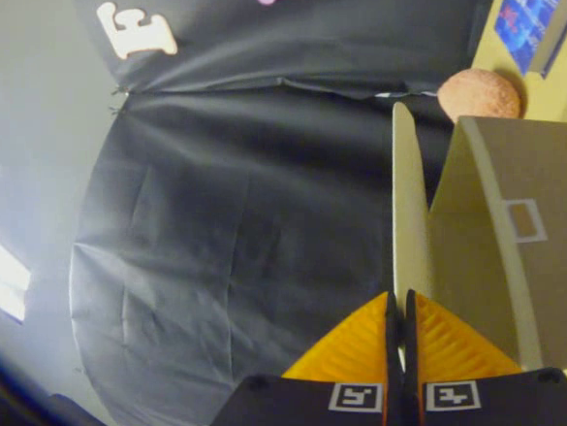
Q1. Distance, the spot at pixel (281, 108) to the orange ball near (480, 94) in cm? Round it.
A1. Approx. 65 cm.

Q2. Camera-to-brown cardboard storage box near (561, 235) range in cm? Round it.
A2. Approx. 16 cm.

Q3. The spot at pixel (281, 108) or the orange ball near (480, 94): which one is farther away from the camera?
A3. The spot at pixel (281, 108).

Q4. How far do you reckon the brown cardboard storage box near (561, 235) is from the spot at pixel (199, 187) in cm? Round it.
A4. Approx. 87 cm.

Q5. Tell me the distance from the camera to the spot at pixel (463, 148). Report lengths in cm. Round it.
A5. Approx. 28 cm.

